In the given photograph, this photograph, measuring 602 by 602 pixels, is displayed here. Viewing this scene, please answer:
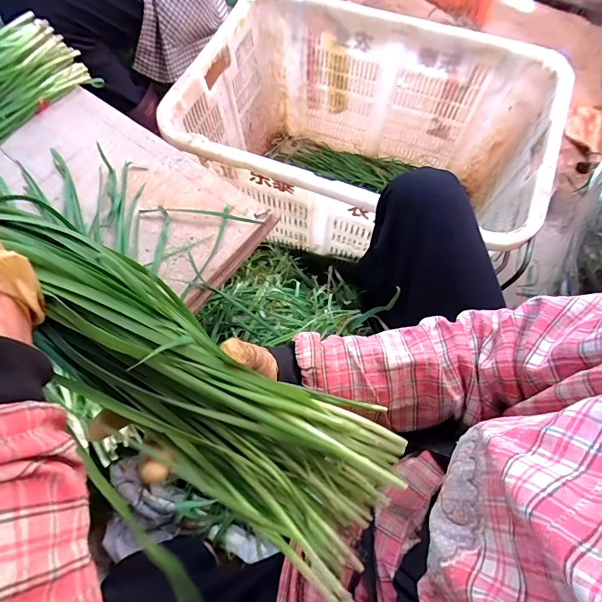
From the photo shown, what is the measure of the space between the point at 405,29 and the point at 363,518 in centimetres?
84.3

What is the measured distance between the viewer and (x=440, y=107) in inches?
33.94

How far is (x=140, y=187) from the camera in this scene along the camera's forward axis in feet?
1.805

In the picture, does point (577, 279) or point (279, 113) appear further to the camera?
point (279, 113)

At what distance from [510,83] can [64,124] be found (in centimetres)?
83.7

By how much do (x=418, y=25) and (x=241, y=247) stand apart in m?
0.573

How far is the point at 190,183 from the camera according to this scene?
55.4cm

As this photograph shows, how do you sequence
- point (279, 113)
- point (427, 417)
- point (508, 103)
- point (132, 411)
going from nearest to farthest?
point (132, 411) < point (427, 417) < point (508, 103) < point (279, 113)

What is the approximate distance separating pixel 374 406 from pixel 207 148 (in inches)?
20.03

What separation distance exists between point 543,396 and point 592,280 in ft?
1.488

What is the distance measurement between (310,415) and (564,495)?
14.7 centimetres

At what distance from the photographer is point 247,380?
24.2 centimetres

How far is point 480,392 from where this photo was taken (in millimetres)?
324

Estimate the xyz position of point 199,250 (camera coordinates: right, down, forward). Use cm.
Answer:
(-13.9, -6.9, 50.7)

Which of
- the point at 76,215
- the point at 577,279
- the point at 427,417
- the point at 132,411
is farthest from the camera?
the point at 577,279

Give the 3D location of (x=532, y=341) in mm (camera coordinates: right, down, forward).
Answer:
(182, 33, 303)

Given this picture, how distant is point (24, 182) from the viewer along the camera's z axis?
55.5 centimetres

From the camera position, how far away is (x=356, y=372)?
0.329 m

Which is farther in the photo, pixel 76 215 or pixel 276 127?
pixel 276 127

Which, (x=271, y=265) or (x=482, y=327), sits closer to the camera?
(x=482, y=327)

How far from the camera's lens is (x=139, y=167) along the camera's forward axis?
563 millimetres

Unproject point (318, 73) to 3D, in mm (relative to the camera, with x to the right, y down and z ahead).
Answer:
(41, -550, 910)

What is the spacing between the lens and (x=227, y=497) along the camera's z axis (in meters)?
0.224
